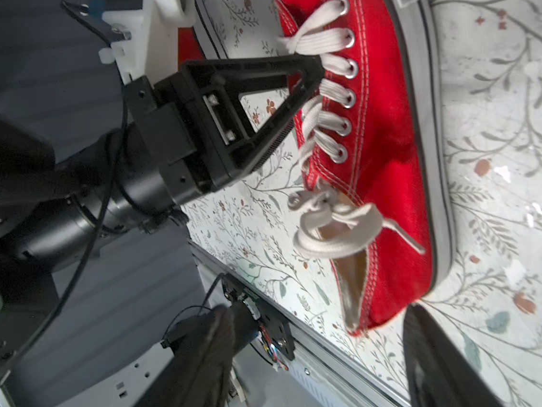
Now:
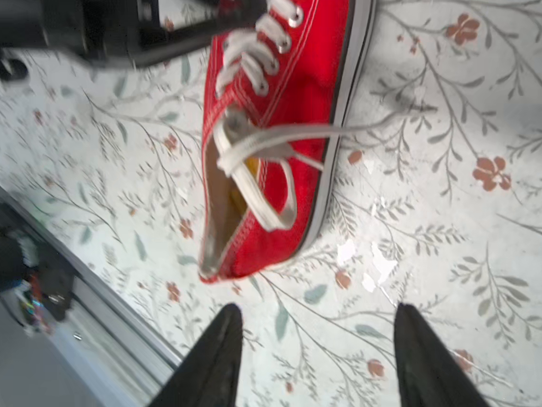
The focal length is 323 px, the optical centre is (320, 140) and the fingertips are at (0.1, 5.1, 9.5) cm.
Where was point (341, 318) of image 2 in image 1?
[540, 347]
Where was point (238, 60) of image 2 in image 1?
[312, 136]
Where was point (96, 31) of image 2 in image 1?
[203, 171]
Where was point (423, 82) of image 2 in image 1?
[531, 57]
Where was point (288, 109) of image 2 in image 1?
[375, 157]
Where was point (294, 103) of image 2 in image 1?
[380, 148]
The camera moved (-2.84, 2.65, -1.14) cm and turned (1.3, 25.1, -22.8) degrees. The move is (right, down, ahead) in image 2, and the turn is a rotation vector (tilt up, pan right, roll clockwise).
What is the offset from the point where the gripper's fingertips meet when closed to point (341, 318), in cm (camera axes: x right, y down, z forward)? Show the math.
Match in image 1: (540, 347)
Lens distortion: small
Corrected for the turn = (540, 347) rotated by (-1.3, -25.1, 22.8) degrees = (294, 368)
Shift in y = 368 - 318 = 50 px
Pixels from centre = 368 - 140 = 228 px
Depth = (focal length * move down - pixels from centre * move ahead) / shift = (323 * 2.65 - 228 * (-1.14)) / 50 = (855.95 - (-259.92)) / 50 = 1115.87 / 50 = 22.3 cm
Right of the camera ~ 1.4 cm
Down from the camera ~ 11.4 cm
From the fingertips = (right, down, depth) - fingertips = (1.4, 11.4, 22.3) - (0.1, 5.1, 9.5) = (1.3, 6.3, 12.8) cm
Between the fingers? no
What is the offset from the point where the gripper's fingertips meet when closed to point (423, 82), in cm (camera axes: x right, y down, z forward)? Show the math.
Match in image 1: (531, 57)
Lens distortion: small
Corrected for the turn = (531, 57) rotated by (-1.3, -25.1, 22.8) degrees = (379, 126)
Shift in x = 379 - 423 = -44 px
Pixels from centre = 379 - 320 = 59 px
Depth = (focal length * move right - pixels from centre * move ahead) / shift = (323 * (-2.84) - 59 * (-1.14)) / (-44) = (-917.32 - (-67.26)) / (-44) = -850.06 / (-44) = 19.3 cm
Right of the camera ~ 6.1 cm
Down from the camera ~ -3.2 cm
From the fingertips = (right, down, depth) - fingertips = (6.1, -3.2, 19.3) - (0.1, 5.1, 9.5) = (6.0, -8.3, 9.8) cm
Between the fingers? no
